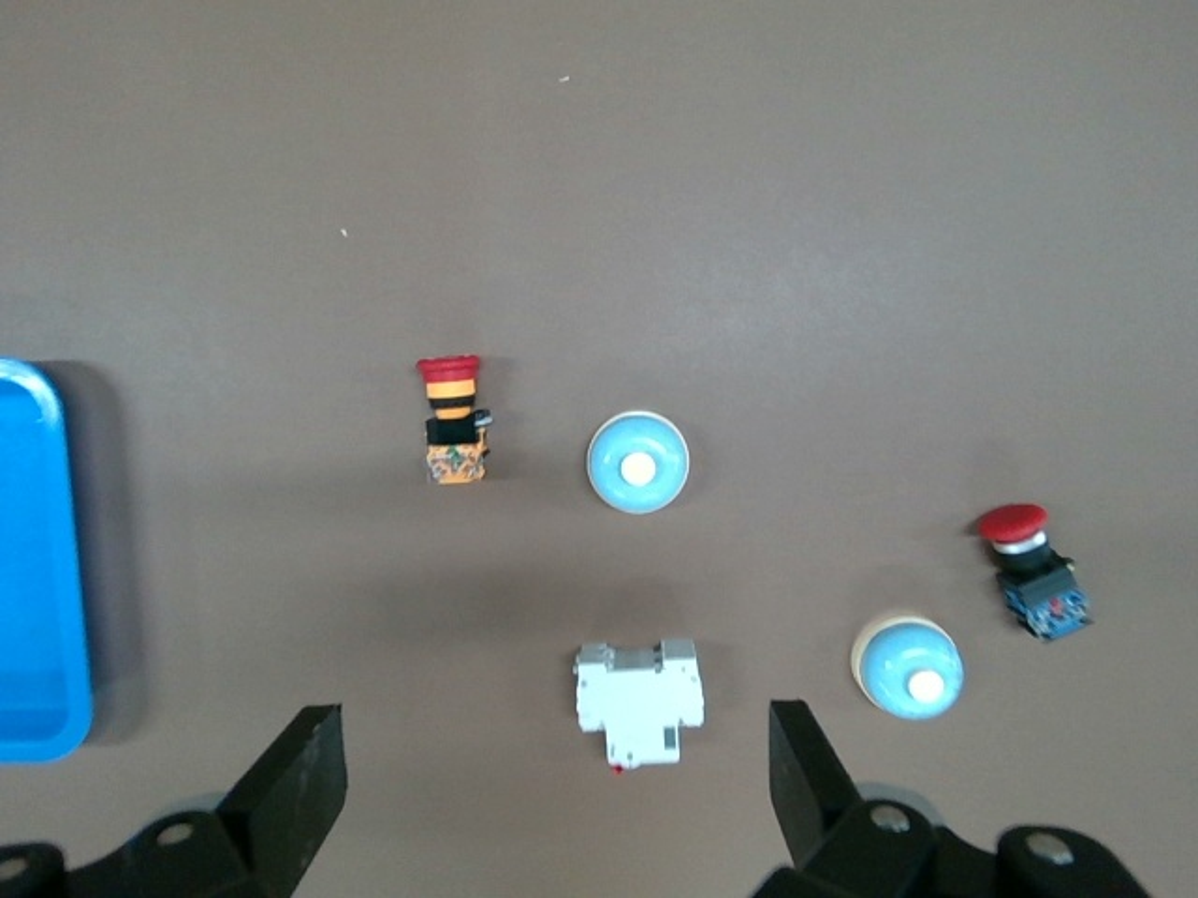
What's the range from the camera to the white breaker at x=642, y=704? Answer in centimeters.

about 44.3 cm

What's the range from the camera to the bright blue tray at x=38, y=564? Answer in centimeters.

about 48.5 cm

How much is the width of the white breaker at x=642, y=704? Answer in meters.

about 0.079 m

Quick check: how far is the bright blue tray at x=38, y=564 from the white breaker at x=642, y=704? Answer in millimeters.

about 416 mm

